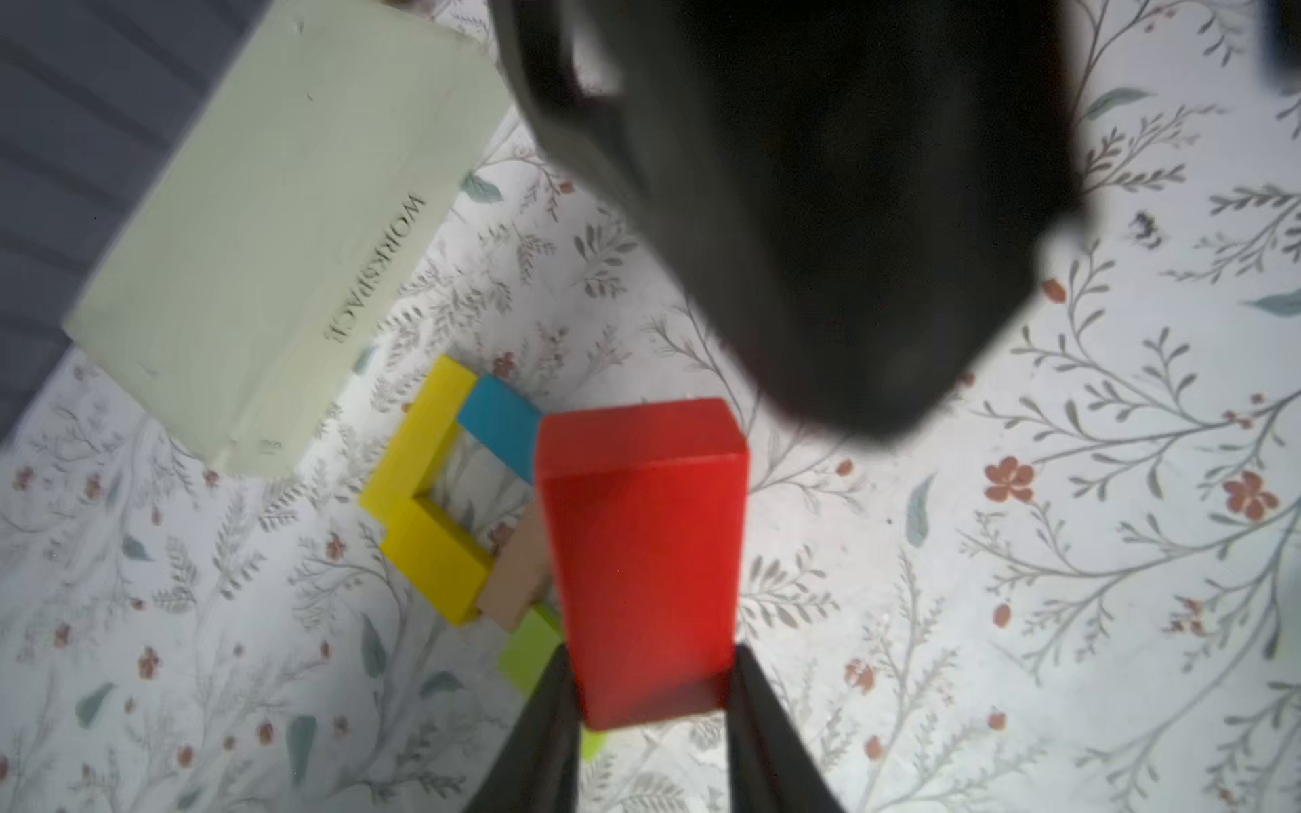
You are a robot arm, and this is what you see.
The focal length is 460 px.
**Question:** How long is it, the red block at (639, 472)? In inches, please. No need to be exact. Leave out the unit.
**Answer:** 2

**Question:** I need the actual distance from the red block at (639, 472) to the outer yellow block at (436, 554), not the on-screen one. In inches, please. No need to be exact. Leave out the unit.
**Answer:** 8

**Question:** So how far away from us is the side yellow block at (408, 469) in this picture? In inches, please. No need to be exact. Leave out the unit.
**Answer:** 10

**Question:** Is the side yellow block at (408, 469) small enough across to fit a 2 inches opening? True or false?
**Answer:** True

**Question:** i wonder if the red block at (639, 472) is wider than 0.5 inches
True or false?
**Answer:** True

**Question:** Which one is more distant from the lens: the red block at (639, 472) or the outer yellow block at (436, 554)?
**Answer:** outer yellow block

